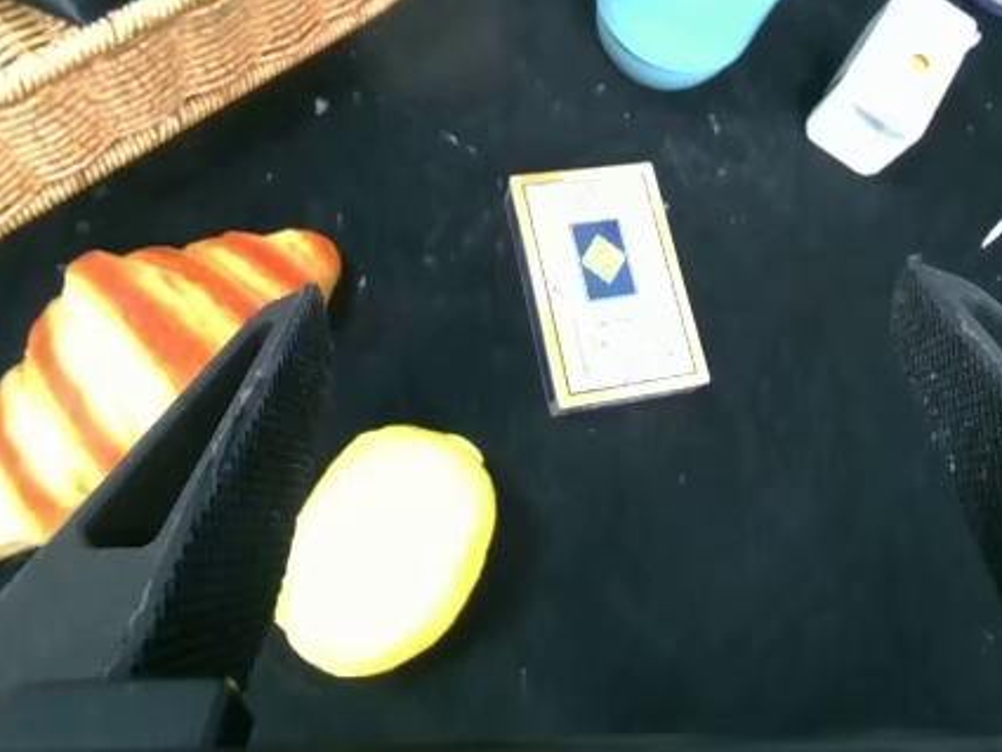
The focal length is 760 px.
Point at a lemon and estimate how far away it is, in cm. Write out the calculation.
Location: (399, 515)
Endpoints: (357, 675), (419, 428)
Size in the image = sqrt((419 - 357)**2 + (675 - 428)**2) = 255 px
Actual size ~ 7.3 cm
Distance from the camera = focal length * actual size / size in the image = 760 * 7.3 / 255 = 21.8 cm
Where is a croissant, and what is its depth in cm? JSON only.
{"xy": [152, 307], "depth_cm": 23.5}
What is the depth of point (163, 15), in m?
0.249
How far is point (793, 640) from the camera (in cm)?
28.7
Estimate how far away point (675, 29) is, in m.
0.312
